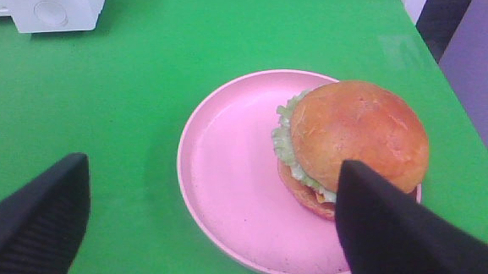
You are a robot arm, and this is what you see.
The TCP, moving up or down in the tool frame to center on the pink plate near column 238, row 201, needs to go 167 mm down.
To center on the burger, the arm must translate right.
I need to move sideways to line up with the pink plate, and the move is 23 mm right.
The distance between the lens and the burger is 319 mm.
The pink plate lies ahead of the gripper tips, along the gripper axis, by 211 mm.
